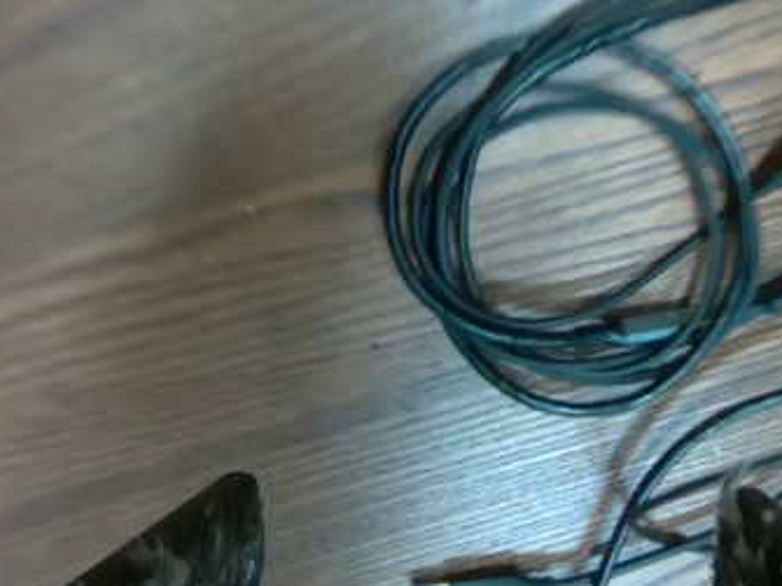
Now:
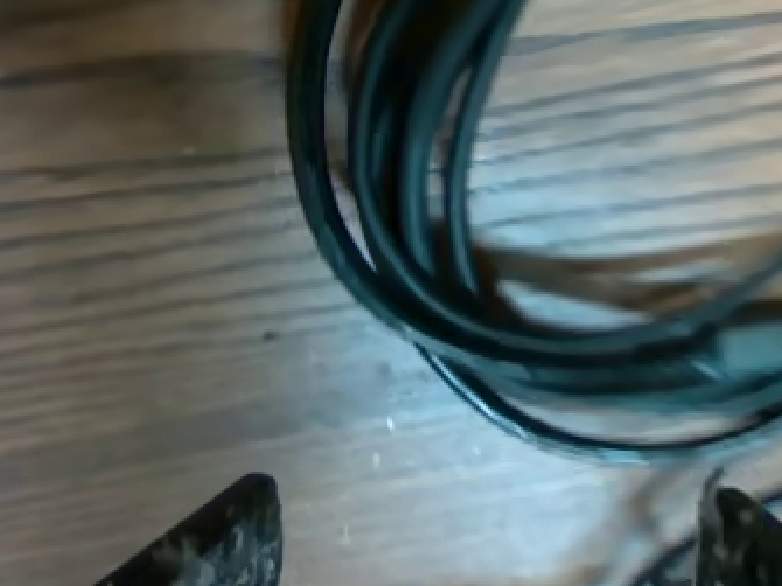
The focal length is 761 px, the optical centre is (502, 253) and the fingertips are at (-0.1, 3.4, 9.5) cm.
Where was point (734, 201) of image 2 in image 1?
[614, 244]
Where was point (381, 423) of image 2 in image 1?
[438, 407]
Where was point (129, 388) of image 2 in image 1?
[298, 387]
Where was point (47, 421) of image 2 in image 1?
[252, 414]
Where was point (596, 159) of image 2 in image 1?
[535, 227]
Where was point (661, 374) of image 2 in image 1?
[594, 346]
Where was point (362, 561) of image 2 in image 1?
[435, 526]
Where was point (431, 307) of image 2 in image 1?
[459, 305]
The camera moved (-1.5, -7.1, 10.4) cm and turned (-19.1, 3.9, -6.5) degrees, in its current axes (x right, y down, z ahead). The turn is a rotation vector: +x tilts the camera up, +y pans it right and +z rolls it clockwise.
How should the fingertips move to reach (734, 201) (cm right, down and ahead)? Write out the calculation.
In image 1: (614, 244)
Lens distortion: small
Without the rotation = (614, 244) rotated by (19.1, -3.9, 6.5) degrees = (582, -8)
Disparity in y = -8 − 201 = -209 px
Pixels from centre = -8 − 253 = -261 px
Depth = (focal length × move down − pixels from centre × move ahead) / disparity = (761 × (-7.1) − (-261) × 10.4) / (-209) = (-5403.1 − (-2714.4)) / (-209) = -2688.7 / (-209) = 12.9 cm
Right of the camera = (x − centre x) × depth / focal length = (734 − 502) × 12.9 / 761 = 3.9 cm
Down from the camera = (y − centre y) × depth / focal length = (201 − 253) × 12.9 / 761 = -0.9 cm
From the fingertips = (right, down, depth) − fingertips = (3.9, -0.9, 12.9) − (-0.1, 3.4, 9.5) = (4.0, -4.3, 3.4) cm
Would the fingertips close on that exact spot? no
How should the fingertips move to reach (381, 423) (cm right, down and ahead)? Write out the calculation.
In image 1: (438, 407)
Lens distortion: small
Without the rotation = (438, 407) rotated by (19.1, -3.9, 6.5) degrees = (383, 140)
Disparity in y = 140 − 423 = -283 px
Pixels from centre = 140 − 253 = -113 px
Depth = (focal length × move down − pixels from centre × move ahead) / disparity = (761 × (-7.1) − (-113) × 10.4) / (-283) = (-5403.1 − (-1175.2)) / (-283) = -4227.9 / (-283) = 14.9 cm
Right of the camera = (x − centre x) × depth / focal length = (381 − 502) × 14.9 / 761 = -2.4 cm
Down from the camera = (y − centre y) × depth / focal length = (423 − 253) × 14.9 / 761 = 3.3 cm
From the fingertips = (right, down, depth) − fingertips = (-2.4, 3.3, 14.9) − (-0.1, 3.4, 9.5) = (-2.3, -0.1, 5.4) cm
Would the fingertips close on that exact spot? no
